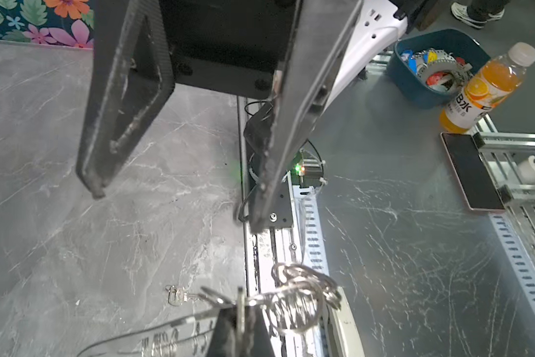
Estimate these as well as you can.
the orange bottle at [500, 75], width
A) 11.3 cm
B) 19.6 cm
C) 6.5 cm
C
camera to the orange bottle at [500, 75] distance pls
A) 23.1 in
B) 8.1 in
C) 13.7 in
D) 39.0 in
A
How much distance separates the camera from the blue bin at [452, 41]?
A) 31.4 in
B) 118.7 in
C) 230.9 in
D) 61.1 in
A
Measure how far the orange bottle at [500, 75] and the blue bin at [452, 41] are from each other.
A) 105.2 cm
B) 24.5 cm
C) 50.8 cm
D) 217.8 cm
B
